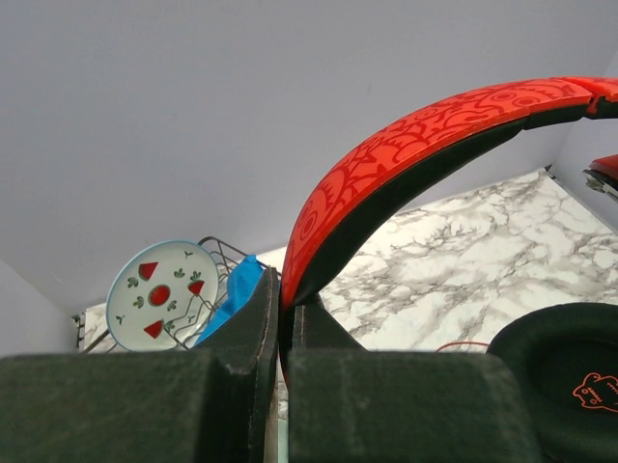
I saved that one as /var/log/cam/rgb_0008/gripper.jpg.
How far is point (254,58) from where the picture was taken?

approx. 52.6 centimetres

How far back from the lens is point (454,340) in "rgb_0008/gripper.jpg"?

approx. 67.5 centimetres

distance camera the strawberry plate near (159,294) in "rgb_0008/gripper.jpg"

approx. 64.3 centimetres

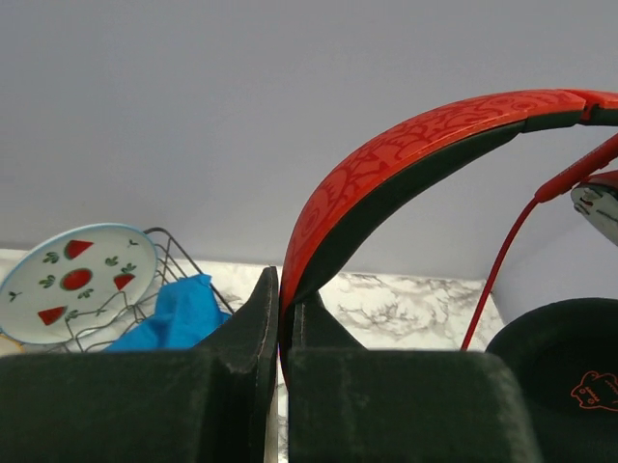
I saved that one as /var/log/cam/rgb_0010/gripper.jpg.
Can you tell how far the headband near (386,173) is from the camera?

approx. 9.8 centimetres

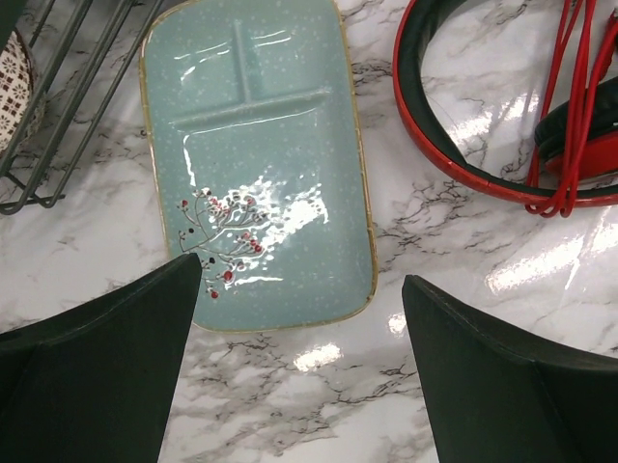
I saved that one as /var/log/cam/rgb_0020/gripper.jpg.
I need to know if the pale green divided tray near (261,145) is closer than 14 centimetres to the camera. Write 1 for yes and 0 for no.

0

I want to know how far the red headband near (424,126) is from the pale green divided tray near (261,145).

approx. 10.7 centimetres

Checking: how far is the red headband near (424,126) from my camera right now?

approx. 21.6 centimetres

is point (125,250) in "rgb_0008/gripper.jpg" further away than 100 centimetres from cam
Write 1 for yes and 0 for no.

0

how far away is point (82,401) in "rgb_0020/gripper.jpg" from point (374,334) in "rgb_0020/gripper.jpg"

approx. 20.9 centimetres

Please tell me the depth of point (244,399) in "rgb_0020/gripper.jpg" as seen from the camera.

approx. 27.6 centimetres

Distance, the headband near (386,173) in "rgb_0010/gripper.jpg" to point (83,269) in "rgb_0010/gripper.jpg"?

approx. 52.8 centimetres

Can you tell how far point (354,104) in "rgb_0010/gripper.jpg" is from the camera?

approx. 48.5 centimetres

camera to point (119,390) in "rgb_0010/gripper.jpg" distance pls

approx. 3.1 centimetres

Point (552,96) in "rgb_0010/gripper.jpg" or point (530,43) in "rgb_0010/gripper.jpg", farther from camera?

point (530,43) in "rgb_0010/gripper.jpg"

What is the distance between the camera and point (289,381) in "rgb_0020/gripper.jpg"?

approx. 27.1 centimetres

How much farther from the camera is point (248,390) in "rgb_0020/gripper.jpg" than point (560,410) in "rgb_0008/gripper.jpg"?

12.8 centimetres

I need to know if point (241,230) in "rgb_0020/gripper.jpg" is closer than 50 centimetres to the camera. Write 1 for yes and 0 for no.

1

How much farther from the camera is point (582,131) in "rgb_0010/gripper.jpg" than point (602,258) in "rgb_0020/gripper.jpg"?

34.9 centimetres

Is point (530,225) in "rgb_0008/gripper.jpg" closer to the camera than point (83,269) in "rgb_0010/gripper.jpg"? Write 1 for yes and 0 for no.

0

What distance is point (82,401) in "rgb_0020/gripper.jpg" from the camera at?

approx. 7.8 centimetres

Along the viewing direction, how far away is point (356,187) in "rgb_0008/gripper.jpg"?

approx. 10.2 centimetres

